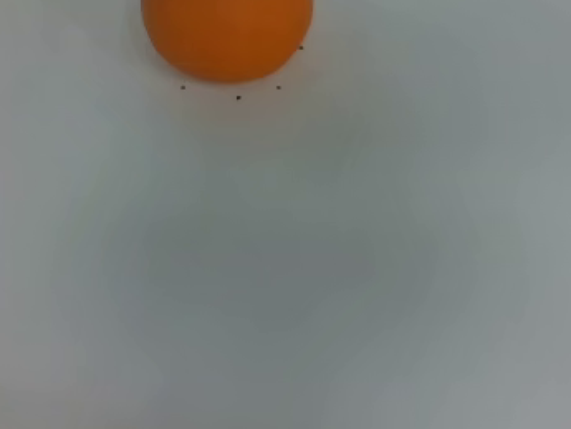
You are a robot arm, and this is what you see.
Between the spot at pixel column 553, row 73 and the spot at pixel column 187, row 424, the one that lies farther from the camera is the spot at pixel column 553, row 73.
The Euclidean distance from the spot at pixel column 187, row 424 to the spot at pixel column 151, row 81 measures 18.7 cm.
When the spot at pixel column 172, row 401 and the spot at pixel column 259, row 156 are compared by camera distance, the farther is the spot at pixel column 259, row 156.
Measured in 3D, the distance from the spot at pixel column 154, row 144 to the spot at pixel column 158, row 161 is 1.1 cm.
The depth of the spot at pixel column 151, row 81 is 50.4 cm.
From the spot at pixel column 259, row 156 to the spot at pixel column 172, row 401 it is 13.0 cm.
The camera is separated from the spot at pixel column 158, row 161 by 47.3 cm.
